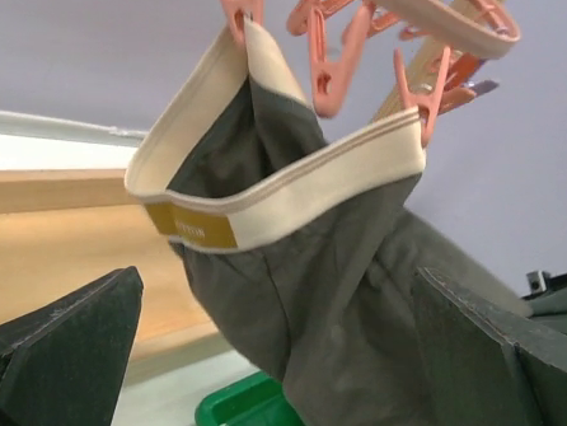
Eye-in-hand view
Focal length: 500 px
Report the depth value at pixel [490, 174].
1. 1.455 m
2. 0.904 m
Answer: 2
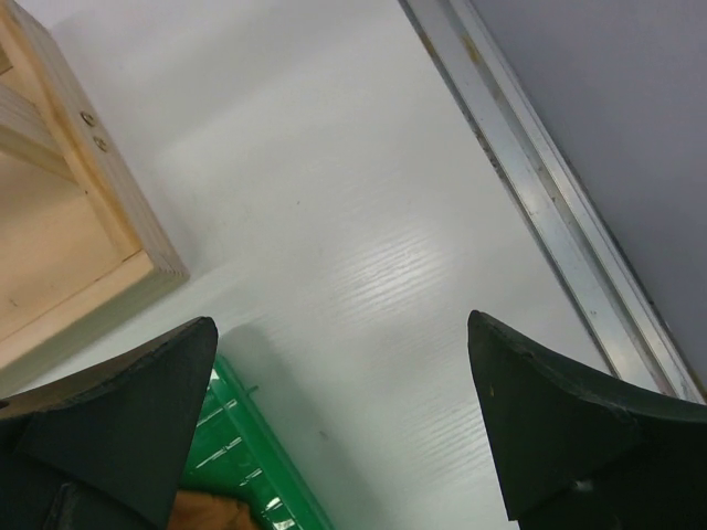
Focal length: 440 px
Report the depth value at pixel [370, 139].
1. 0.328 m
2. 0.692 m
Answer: 1
